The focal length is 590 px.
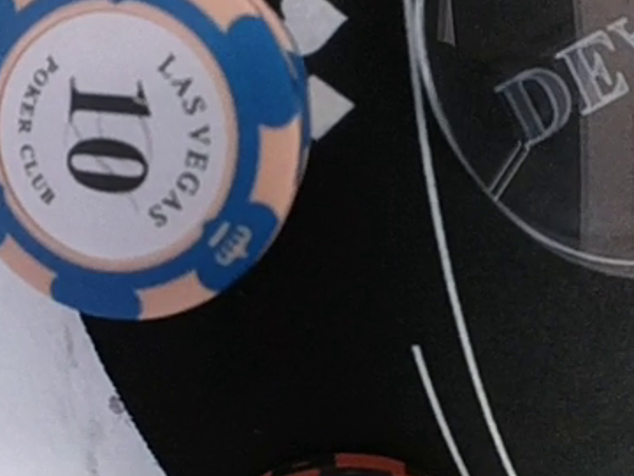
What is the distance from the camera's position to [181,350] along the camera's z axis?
0.272ft

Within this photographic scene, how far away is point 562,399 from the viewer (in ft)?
0.27

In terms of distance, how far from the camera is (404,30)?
0.220ft

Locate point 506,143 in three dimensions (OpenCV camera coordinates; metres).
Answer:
(0.021, -0.011, 0.064)

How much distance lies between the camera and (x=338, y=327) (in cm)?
8.0

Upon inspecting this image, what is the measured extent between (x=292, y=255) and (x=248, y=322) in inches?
0.46

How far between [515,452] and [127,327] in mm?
62

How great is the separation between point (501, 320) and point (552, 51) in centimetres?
3.7

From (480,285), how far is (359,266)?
0.054 ft

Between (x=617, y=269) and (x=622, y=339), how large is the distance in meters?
0.02

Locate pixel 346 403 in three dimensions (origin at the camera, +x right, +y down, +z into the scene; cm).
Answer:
(0.4, 2.4, 8.4)

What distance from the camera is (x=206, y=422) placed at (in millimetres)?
87

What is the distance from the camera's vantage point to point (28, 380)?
0.296 ft

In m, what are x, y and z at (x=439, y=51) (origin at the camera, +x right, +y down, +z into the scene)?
(0.013, -0.021, 0.063)

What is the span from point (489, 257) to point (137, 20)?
0.168ft

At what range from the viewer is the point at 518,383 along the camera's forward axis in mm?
81

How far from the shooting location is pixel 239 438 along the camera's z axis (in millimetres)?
87

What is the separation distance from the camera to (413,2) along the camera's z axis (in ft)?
0.21

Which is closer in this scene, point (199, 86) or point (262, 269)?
point (199, 86)

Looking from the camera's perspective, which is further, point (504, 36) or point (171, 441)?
point (171, 441)

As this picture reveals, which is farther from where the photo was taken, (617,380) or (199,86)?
(617,380)
